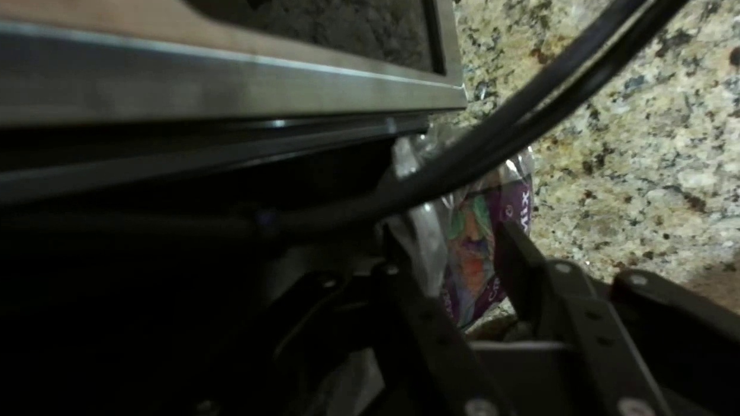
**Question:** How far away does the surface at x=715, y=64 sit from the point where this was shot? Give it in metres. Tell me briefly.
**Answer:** The distance between the lens and the surface at x=715, y=64 is 0.237 m.

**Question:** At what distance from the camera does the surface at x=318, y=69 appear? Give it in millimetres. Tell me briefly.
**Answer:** The surface at x=318, y=69 lies at roughly 100 mm from the camera.

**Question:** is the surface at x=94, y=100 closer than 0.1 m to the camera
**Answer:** Yes.

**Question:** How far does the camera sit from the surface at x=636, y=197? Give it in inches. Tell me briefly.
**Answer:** The estimated depth of the surface at x=636, y=197 from the camera is 10.5 in.

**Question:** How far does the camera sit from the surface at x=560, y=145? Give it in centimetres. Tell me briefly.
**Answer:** The camera is separated from the surface at x=560, y=145 by 27.5 cm.

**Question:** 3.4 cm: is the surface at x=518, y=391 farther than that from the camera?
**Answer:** Yes.

